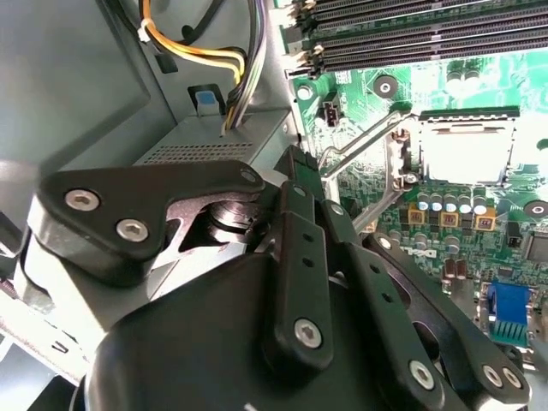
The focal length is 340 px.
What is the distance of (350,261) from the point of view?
9.9cm

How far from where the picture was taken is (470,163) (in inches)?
6.71

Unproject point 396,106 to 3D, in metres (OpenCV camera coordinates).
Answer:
(0.063, -0.050, 0.174)

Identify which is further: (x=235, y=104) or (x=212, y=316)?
(x=235, y=104)

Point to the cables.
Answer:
(215, 60)

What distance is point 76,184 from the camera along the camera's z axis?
0.254 ft

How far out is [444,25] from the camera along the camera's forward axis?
137 millimetres

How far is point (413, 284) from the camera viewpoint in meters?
0.107

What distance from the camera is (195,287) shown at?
73 mm

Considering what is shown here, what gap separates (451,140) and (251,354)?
0.151 m

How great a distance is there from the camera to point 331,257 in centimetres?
11.1

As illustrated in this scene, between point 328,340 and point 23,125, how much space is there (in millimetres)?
175

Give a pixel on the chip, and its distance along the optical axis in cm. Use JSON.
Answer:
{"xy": [467, 154], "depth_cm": 16.8}

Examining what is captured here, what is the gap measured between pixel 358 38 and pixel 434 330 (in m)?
0.125

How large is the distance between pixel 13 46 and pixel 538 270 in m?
0.310

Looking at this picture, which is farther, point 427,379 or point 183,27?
point 183,27

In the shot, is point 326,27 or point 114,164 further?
point 114,164

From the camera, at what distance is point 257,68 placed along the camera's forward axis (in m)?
0.181

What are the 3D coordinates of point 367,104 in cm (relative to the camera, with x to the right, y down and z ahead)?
(5.0, -5.2, 17.9)
